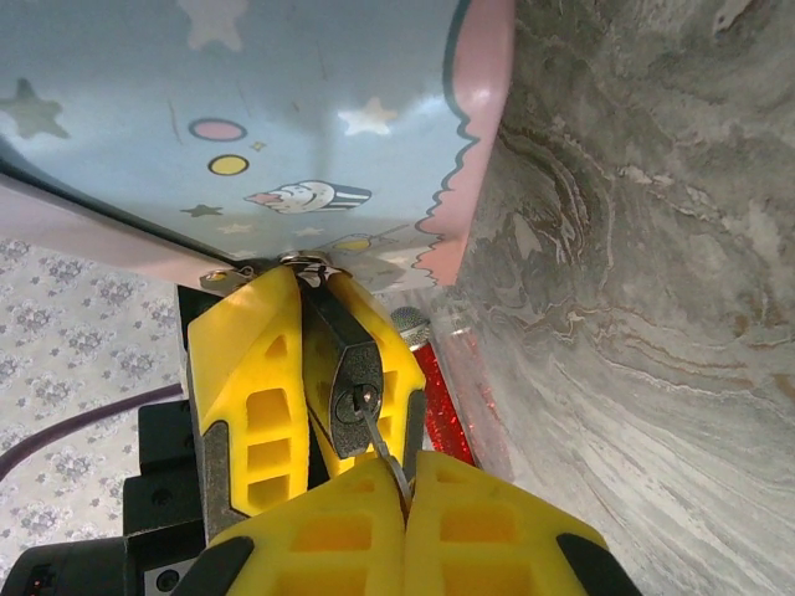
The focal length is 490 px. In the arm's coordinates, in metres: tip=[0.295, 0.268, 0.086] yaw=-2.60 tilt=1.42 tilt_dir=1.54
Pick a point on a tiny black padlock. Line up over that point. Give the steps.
Tiny black padlock: at (355, 379)
Where the gripper would land: (735, 375)
Offset right in the picture ≈ -0.022 m
Offset up in the picture ≈ -0.014 m
Picture right, in the arm's axes = (cos(yaw), sin(yaw)) = (cos(-2.60), sin(-2.60)) = (-0.857, -0.516)
Picture up, in the arm's axes = (-sin(yaw), cos(yaw)) = (0.516, -0.857)
Move = offset right * picture right + offset up * picture up = -0.022 * (-0.857, -0.516) + (-0.014) * (0.516, -0.857) = (0.012, 0.023) m
Goal = tip + move = (0.295, 0.268) + (0.012, 0.023) = (0.307, 0.291) m
Length of the move = sqrt(0.012^2 + 0.023^2) = 0.026 m
Lined up before moving (within 0.02 m)? 0.026 >= 0.02, so no
